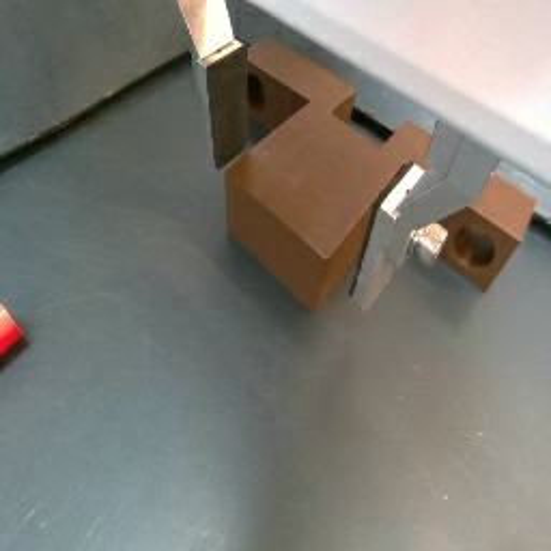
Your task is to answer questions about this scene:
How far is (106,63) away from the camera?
22.5cm

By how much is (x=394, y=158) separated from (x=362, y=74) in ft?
0.290

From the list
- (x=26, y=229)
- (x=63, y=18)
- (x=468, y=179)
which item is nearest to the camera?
(x=468, y=179)

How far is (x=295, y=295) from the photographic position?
0.165m

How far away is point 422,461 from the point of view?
0.131 meters

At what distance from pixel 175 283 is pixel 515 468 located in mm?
156

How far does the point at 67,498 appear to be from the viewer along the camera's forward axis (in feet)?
0.383

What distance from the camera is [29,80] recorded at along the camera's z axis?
0.198 meters

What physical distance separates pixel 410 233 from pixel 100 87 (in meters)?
0.213

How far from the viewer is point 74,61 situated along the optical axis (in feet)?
0.699

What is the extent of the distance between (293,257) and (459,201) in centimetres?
7.3

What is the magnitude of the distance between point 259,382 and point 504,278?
0.458ft

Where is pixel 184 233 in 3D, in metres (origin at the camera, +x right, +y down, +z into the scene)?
(-0.045, -0.018, 0.180)

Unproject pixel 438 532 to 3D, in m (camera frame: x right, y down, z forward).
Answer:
(0.060, 0.068, 0.119)

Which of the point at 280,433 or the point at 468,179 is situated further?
the point at 280,433

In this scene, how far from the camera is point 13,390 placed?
0.134 meters

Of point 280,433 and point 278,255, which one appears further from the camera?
point 278,255

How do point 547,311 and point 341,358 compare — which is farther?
point 547,311

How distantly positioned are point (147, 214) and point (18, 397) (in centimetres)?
8.8

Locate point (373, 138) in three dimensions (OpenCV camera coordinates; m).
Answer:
(0.073, -0.073, 0.234)

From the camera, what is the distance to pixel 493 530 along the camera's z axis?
0.121m

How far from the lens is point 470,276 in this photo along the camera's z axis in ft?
0.573

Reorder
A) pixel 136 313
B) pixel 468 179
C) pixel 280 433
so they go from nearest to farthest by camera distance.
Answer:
pixel 468 179 < pixel 280 433 < pixel 136 313
